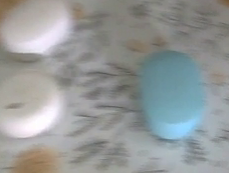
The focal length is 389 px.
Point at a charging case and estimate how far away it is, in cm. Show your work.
Location: (171, 93)
Opposite edges: (165, 50), (179, 139)
Size in the image = sqrt((179 - 165)^2 + (139 - 50)^2) = 90 px
Physical size: about 6.1 cm
Depth = focal length * physical size / size in the image = 389 * 6.1 / 90 = 26.4 cm
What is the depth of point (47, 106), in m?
0.246
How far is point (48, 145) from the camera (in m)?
0.250
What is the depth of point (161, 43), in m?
0.304
